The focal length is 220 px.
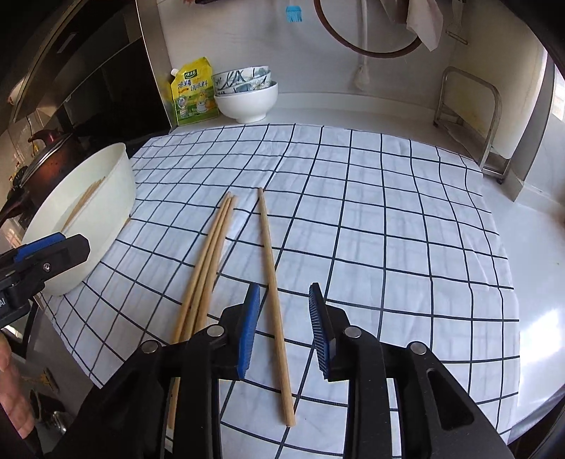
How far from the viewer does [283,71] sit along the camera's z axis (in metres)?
0.386

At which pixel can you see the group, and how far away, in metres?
(212,254), 0.197 metres

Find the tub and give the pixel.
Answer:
(88,212)

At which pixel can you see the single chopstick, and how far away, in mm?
(272, 261), 190 mm

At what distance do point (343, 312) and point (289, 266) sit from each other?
0.099 m

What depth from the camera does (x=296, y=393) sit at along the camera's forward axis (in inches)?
4.82

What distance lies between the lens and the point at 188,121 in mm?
472

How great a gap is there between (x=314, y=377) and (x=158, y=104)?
621 millimetres

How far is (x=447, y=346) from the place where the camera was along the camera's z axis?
0.122m

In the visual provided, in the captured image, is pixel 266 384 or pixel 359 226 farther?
pixel 359 226

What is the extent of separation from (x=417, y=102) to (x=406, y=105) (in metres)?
0.034

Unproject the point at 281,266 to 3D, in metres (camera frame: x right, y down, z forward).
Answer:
(-0.002, 0.022, 0.188)

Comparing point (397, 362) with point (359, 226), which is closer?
point (397, 362)

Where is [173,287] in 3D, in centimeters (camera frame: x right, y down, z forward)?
(-10.4, 4.4, 18.3)

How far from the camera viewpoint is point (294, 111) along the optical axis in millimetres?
434

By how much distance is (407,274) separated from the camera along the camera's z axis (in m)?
0.168

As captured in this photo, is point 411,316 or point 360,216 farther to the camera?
point 360,216

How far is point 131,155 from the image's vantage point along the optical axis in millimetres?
435

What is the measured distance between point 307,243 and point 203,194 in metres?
0.154

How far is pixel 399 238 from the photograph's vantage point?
7.60 inches
